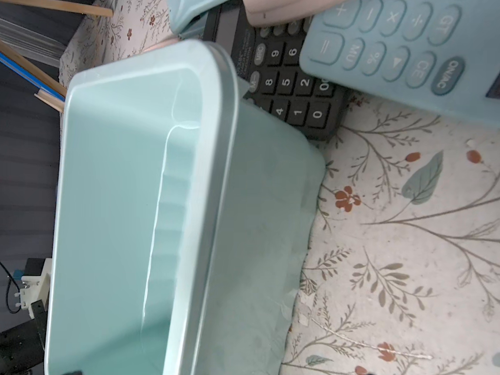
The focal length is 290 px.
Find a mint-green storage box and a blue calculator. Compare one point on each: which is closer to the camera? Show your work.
Mint-green storage box: pixel (151, 281), depth ≈ 35.3 cm
Blue calculator: pixel (475, 44), depth ≈ 15.1 cm
Comparison: 15.1 < 35.3
Closer: blue calculator
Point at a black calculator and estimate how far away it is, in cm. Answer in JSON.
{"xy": [301, 98], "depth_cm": 23.5}
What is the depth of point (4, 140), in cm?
70.8
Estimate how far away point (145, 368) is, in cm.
33.4
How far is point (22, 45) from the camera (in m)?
0.73
